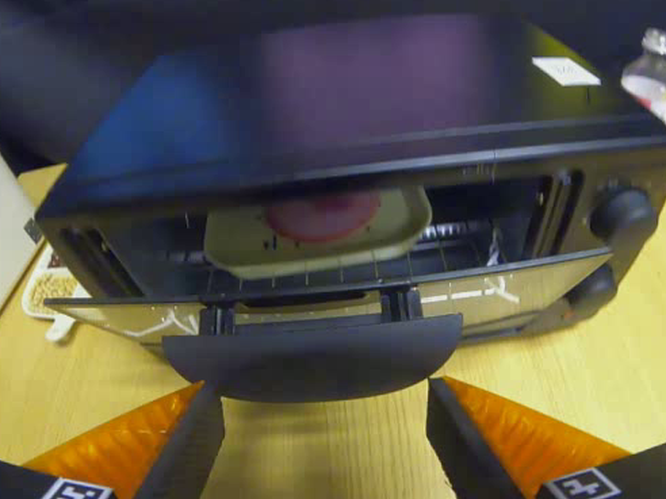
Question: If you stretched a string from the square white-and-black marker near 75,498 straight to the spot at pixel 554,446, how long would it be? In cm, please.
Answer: 11.5 cm

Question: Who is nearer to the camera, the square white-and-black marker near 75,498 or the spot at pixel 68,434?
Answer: The square white-and-black marker near 75,498

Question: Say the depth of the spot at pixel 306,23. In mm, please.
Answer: 636 mm

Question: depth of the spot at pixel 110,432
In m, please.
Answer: 0.109 m

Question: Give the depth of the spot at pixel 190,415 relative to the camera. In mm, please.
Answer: 125 mm

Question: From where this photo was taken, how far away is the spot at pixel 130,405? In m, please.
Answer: 0.297 m

